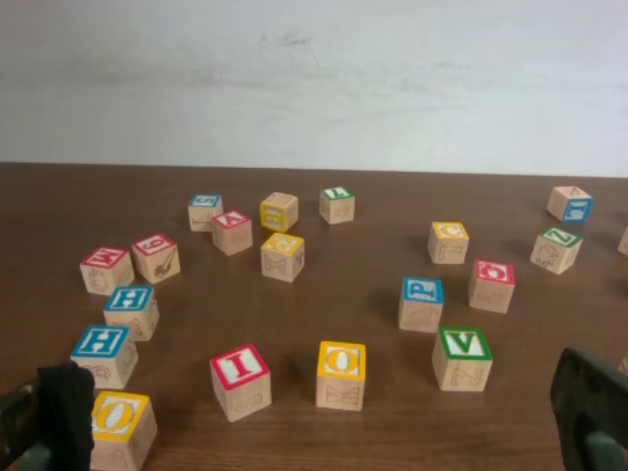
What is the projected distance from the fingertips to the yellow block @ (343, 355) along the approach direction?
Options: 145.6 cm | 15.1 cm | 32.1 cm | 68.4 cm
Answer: 15.1 cm
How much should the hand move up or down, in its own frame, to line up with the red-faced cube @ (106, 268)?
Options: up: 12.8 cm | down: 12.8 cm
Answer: down: 12.8 cm
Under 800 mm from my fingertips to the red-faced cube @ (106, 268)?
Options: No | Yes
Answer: Yes
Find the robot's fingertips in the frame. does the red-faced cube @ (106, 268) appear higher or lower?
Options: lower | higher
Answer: higher
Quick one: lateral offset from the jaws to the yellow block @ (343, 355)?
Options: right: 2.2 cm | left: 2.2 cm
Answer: right: 2.2 cm
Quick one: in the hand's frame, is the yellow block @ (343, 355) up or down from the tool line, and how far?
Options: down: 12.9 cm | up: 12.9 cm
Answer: down: 12.9 cm
